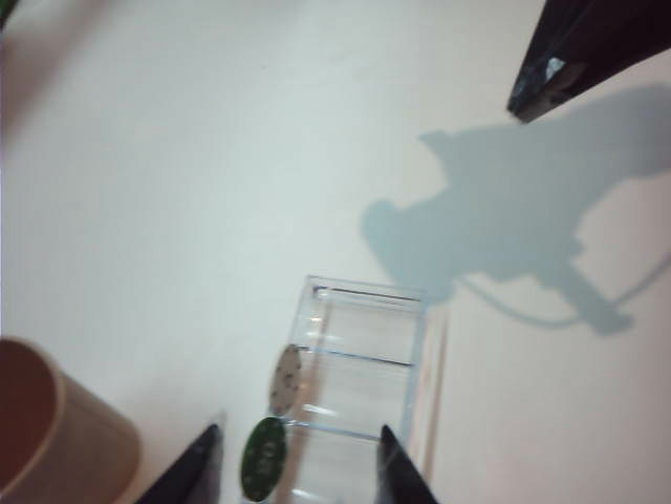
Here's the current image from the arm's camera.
**Getting the green chip at pixel (x=264, y=454) to the tan paper cup at pixel (x=68, y=448) means moving it which way on screen, right or left?**
Left

**Determine whether a 5 cm forward translation of the gripper moves the fingertips beyond the point level with the green chip at pixel (x=264, y=454). Yes or no?**
No

